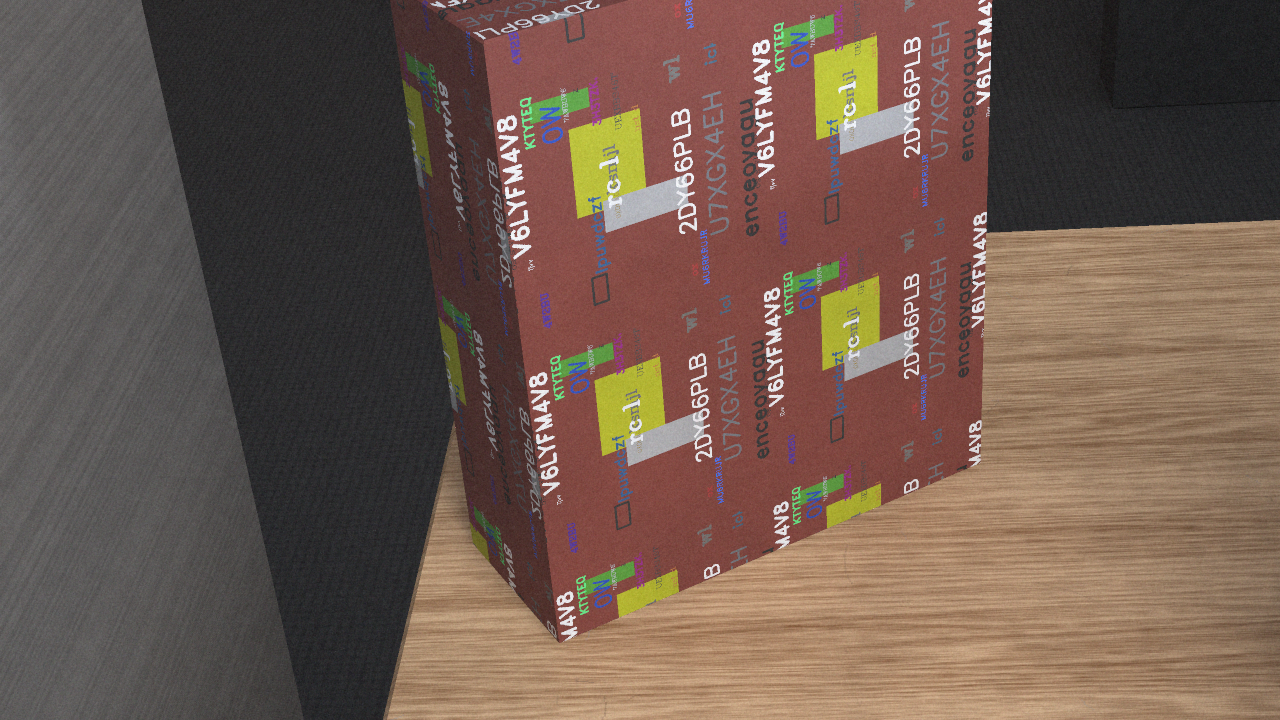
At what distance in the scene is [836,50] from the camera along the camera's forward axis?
0.554 m

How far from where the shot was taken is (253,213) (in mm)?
2444

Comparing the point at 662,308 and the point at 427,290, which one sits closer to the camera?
the point at 662,308

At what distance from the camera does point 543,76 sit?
50.7cm

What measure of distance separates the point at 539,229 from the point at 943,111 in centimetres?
14.4

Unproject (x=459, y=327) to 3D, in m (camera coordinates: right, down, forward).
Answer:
(-0.057, -0.010, 0.587)

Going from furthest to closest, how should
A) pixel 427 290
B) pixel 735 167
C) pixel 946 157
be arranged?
1. pixel 427 290
2. pixel 946 157
3. pixel 735 167

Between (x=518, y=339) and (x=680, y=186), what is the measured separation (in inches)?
2.58

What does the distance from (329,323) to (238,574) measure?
4.275 ft

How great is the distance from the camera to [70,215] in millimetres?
703

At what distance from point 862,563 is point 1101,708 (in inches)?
3.92

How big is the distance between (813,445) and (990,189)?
70.16 inches

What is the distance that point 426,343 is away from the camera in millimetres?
2124

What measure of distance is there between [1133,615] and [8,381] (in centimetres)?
38.5

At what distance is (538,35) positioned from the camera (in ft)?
1.642

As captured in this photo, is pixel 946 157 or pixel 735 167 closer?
pixel 735 167

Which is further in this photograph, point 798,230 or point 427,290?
point 427,290

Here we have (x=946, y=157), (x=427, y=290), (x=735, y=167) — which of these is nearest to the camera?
(x=735, y=167)

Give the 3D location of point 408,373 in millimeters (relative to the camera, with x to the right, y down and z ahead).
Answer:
(-258, 15, 2071)

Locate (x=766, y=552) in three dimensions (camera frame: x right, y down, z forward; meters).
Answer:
(0.043, 0.065, 0.632)

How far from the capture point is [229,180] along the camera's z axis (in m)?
2.536

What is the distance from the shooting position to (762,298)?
0.582 meters

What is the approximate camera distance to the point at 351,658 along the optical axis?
1663 mm
